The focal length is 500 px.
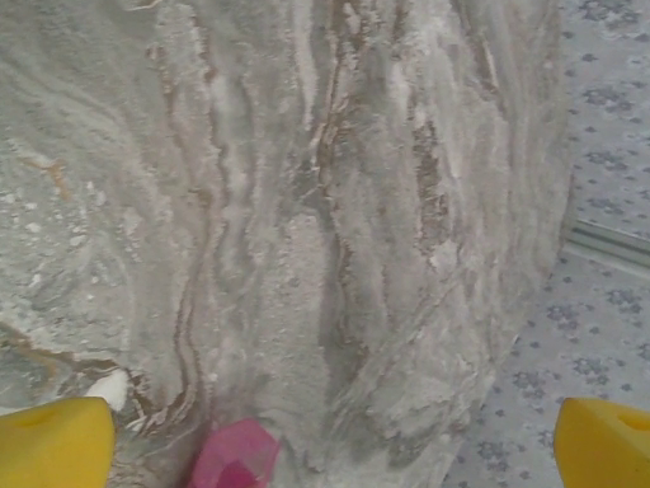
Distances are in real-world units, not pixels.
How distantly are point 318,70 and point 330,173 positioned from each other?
57mm

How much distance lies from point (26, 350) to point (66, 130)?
80 millimetres

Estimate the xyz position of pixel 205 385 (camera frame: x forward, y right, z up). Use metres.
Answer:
(0.256, -0.061, -0.072)

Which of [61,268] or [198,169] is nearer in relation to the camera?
[61,268]

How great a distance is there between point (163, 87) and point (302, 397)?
0.222 meters

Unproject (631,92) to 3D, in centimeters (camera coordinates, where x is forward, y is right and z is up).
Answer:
(48.8, 30.5, 15.1)

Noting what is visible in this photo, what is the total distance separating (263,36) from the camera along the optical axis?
0.679 ft

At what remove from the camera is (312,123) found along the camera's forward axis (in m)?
0.248

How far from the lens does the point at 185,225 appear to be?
0.211 meters

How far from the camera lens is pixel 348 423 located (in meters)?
0.396

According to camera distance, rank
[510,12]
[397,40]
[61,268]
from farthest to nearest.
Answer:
[510,12] → [397,40] → [61,268]

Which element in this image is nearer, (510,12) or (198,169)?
(198,169)

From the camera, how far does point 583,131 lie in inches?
22.82

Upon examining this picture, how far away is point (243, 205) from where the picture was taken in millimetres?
232

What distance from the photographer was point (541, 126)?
0.490 meters

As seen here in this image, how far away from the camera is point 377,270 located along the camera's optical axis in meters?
0.346

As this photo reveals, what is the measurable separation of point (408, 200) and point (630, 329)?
0.545 meters

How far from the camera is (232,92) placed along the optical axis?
20.6 cm

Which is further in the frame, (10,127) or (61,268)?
(61,268)

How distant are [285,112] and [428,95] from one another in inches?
4.93

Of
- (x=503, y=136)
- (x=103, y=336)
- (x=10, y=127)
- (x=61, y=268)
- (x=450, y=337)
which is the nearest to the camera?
(x=10, y=127)

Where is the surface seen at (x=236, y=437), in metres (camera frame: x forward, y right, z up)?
(0.257, -0.045, -0.100)

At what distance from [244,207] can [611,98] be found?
0.455 metres
